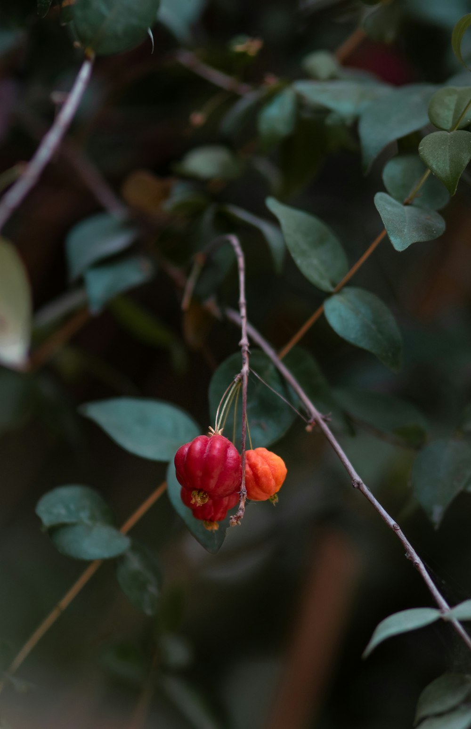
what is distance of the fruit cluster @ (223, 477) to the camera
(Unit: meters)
0.249 meters.
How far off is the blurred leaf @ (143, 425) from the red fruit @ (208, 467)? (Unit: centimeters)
8.4 centimeters.
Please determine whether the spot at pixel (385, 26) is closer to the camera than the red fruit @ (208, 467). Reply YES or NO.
NO.
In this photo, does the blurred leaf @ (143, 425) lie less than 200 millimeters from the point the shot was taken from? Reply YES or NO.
NO.
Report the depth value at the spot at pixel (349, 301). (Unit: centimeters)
30.3 centimeters.
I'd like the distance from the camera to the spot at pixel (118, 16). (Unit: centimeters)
30.9 centimeters.
